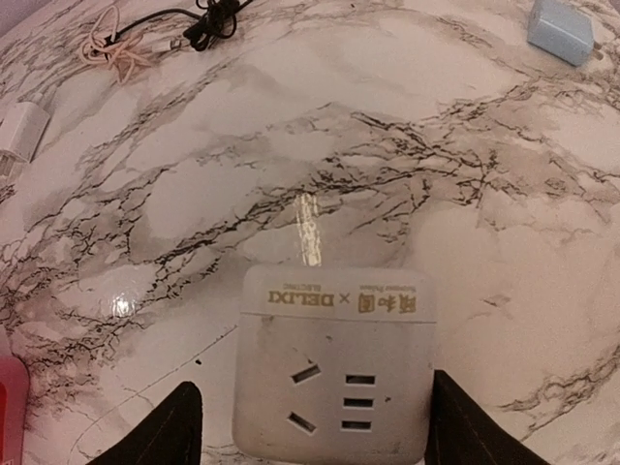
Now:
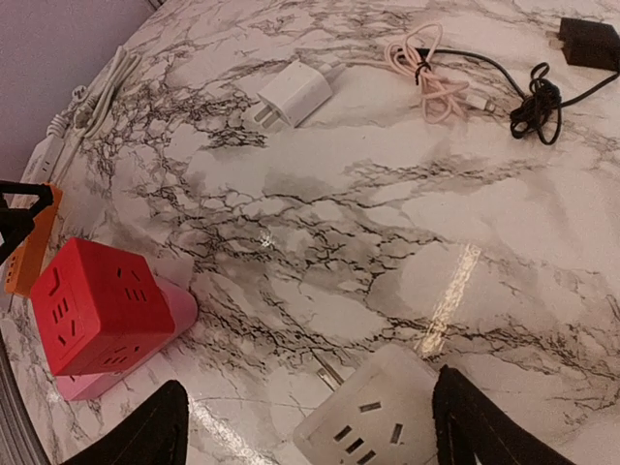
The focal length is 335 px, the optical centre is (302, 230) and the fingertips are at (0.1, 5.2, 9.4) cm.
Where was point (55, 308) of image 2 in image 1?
out of view
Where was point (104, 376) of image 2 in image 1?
out of view
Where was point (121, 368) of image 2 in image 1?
out of view
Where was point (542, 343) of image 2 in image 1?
[307, 190]
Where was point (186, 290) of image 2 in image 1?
[10, 356]
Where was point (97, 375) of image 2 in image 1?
out of view
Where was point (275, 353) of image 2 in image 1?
[92, 358]
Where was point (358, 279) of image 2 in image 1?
[117, 245]
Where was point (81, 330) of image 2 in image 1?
out of view
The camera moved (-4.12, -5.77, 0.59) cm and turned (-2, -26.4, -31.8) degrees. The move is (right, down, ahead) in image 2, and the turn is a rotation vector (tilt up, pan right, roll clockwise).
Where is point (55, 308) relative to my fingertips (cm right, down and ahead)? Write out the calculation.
Match in image 1: out of view, so can't triangulate
Depth ≈ 14.4 cm
Right of the camera ≈ -13.3 cm
Down from the camera ≈ 4.2 cm
Offset = (right, down, depth) − fingertips = (-13.3, 4.2, 14.4) − (0.1, 5.2, 9.4) = (-13.4, -1.0, 5.0) cm
Between the fingers? no
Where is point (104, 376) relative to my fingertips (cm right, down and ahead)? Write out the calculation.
Match in image 1: out of view, so can't triangulate
Depth ≈ 19.6 cm
Right of the camera ≈ -14.2 cm
Down from the camera ≈ 10.5 cm
Offset = (right, down, depth) − fingertips = (-14.2, 10.5, 19.6) − (0.1, 5.2, 9.4) = (-14.3, 5.3, 10.2) cm
Between the fingers? no
